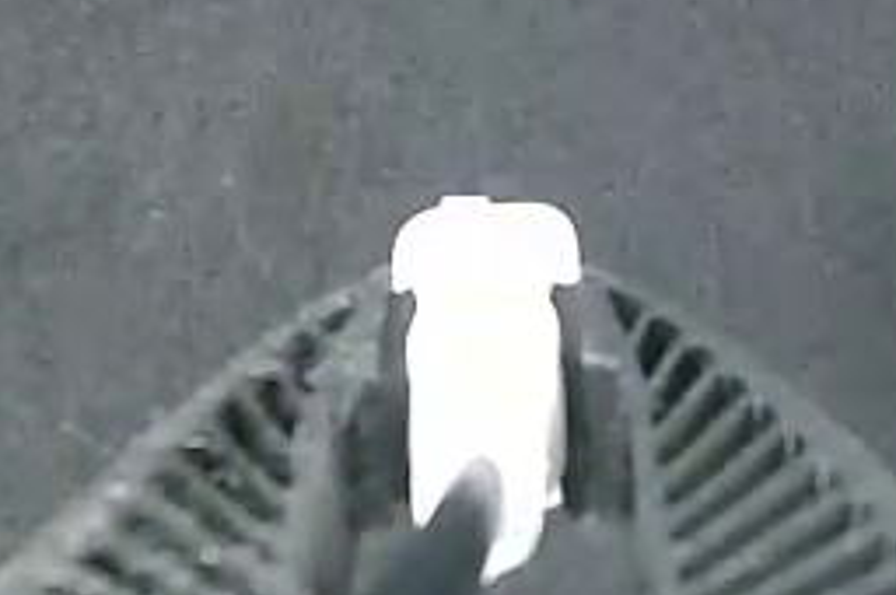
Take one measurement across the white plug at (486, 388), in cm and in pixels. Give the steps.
Actual span ≈ 1.2 cm
Edges: (411, 388), (561, 388)
Span in the image = 561 − 411 = 150 px
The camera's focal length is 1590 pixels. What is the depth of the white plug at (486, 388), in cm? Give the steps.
Distance = focal length × actual span ÷ span in the image = 1590 × 1.2 ÷ 150 = 12.7 cm
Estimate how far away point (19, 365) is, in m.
0.21
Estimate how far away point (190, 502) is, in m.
0.10
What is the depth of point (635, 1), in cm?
22.9
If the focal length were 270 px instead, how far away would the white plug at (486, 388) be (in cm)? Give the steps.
Distance = focal length × actual span ÷ span in the image = 270 × 1.2 ÷ 150 = 2.2 cm
